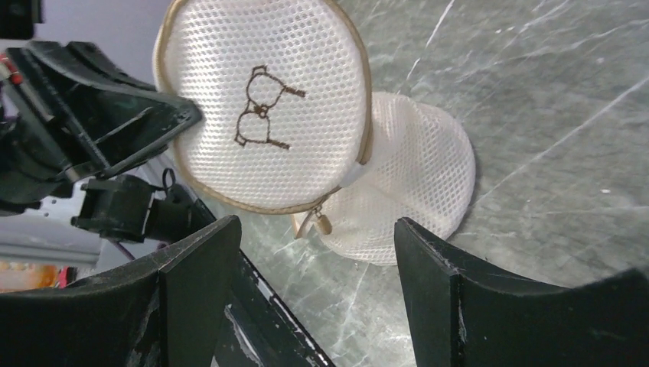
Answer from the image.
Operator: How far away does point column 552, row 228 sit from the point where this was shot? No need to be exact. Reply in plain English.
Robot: Looks like 10 inches.
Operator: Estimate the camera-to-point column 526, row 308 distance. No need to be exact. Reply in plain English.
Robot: The camera is 2 inches from point column 526, row 308.
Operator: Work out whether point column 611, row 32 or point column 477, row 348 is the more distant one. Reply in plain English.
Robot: That's point column 611, row 32.
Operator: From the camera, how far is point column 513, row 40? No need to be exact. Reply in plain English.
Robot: 12 inches.
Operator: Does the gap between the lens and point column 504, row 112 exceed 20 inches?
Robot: No
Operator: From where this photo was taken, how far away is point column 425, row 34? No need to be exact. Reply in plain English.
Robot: Point column 425, row 34 sits about 15 inches away.
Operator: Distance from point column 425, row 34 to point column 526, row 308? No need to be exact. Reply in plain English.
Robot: Approximately 15 inches.
